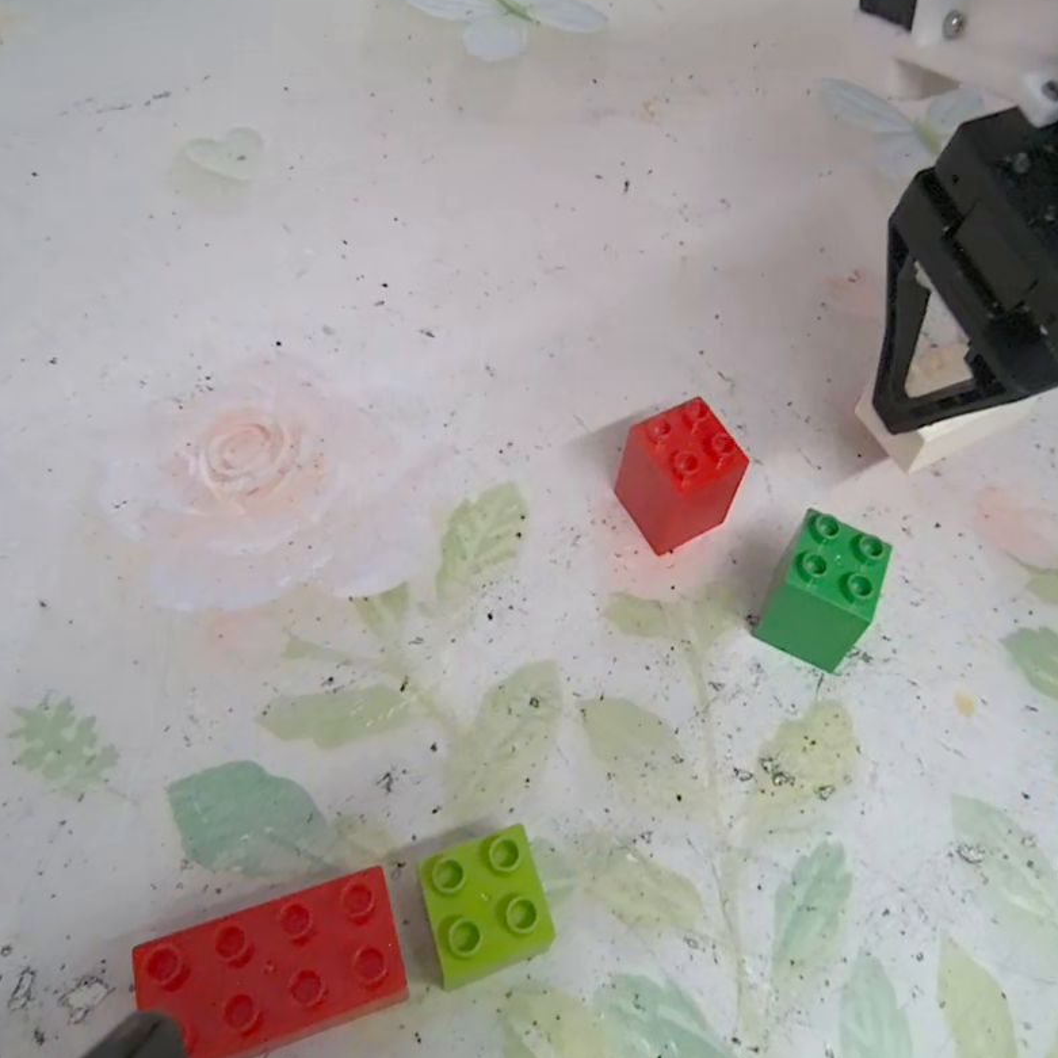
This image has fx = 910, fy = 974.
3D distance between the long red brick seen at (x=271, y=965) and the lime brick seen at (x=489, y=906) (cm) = 6
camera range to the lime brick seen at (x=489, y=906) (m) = 0.25
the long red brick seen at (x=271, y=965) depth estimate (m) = 0.23
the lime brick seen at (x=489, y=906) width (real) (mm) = 30
